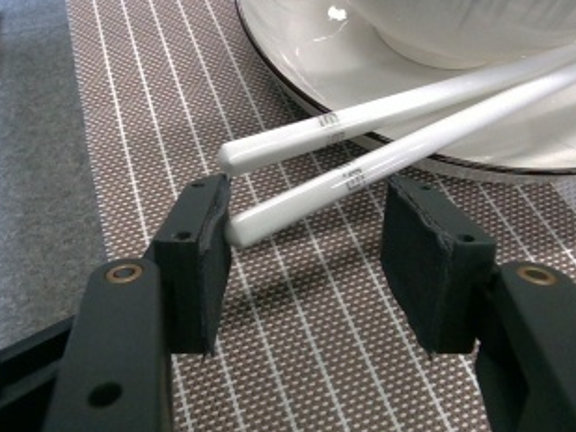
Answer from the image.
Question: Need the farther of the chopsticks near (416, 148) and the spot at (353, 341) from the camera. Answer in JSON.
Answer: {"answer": "spot at (353, 341)"}

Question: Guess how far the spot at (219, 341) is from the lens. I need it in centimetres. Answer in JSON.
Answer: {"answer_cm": 11.6}

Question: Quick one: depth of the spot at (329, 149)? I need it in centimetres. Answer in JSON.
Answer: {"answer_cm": 15.0}

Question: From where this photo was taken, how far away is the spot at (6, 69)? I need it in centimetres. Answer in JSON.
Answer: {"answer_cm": 103.8}

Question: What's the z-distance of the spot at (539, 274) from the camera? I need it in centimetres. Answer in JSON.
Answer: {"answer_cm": 7.2}

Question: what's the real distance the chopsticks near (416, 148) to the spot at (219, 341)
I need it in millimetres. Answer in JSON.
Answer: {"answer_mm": 75}

